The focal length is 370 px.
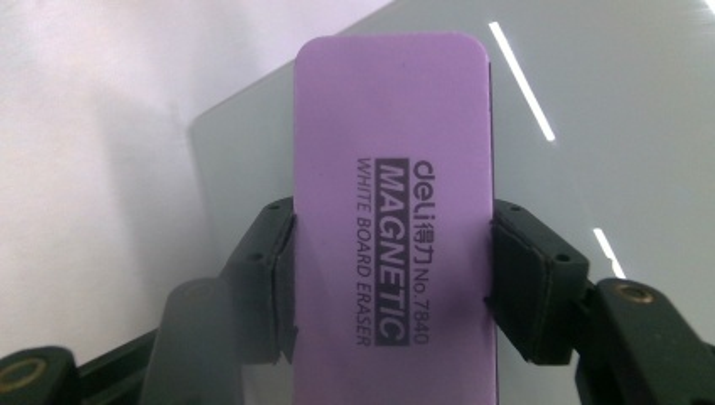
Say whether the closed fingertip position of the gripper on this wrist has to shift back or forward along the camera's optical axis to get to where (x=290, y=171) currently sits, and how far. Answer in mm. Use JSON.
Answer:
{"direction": "forward", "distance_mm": 26}

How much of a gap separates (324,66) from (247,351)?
0.197ft

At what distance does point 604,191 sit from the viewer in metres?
0.103

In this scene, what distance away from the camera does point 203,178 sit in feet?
0.509

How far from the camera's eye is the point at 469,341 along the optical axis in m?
0.076

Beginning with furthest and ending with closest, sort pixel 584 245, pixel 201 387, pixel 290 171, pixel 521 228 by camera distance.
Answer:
pixel 290 171, pixel 584 245, pixel 521 228, pixel 201 387

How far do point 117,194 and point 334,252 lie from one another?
99mm

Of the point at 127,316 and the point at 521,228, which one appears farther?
the point at 127,316

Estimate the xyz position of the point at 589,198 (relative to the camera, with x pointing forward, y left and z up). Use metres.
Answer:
(0.104, -0.066, 0.001)

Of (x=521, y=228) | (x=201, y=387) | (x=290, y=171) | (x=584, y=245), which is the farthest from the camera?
(x=290, y=171)

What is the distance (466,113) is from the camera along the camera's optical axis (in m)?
0.079

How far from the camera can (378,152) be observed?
79mm

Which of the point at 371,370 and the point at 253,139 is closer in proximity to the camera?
the point at 371,370

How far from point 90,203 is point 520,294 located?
0.448 ft

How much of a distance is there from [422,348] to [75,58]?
0.527ft

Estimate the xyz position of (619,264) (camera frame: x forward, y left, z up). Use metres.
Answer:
(0.101, -0.073, -0.017)

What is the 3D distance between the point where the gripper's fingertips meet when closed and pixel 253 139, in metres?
0.069

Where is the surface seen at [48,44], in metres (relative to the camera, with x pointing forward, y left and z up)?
(0.134, 0.113, 0.058)

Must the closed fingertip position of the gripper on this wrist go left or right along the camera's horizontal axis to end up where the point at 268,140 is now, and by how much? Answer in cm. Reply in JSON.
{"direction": "left", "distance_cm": 4.3}

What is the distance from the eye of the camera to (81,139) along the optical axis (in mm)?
131

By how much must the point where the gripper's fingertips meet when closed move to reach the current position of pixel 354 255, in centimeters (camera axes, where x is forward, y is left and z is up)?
(-3.4, 0.9, -0.3)

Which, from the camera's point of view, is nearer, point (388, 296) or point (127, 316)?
point (388, 296)

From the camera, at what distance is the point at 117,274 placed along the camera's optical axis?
0.408 ft

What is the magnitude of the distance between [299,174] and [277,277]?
0.079ft

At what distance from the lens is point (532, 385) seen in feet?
0.314

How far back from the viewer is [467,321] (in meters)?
0.077
